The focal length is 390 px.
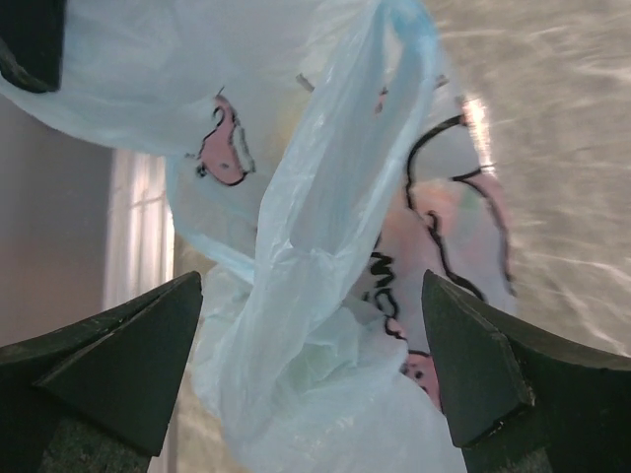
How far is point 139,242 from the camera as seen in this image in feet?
1.400

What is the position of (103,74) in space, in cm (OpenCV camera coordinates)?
(-7.4, -5.4, 12.9)

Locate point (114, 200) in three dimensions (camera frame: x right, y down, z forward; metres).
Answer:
(-0.245, -0.040, 0.453)

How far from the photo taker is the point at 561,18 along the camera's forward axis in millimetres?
322

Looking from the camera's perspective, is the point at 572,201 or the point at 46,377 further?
the point at 572,201

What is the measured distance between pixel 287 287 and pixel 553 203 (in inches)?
9.65

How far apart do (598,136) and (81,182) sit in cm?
54.5

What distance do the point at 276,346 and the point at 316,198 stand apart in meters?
0.061

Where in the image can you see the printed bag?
[434, 246]

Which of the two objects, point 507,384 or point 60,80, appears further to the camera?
point 60,80

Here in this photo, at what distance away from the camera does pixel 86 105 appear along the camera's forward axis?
130 millimetres

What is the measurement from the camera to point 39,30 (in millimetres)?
109

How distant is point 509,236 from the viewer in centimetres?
30.0

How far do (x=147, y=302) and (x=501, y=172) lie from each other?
11.38 inches

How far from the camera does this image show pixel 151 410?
0.353 ft

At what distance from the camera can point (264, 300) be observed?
144 mm

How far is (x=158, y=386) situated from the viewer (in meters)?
0.112

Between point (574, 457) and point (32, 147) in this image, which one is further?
point (32, 147)
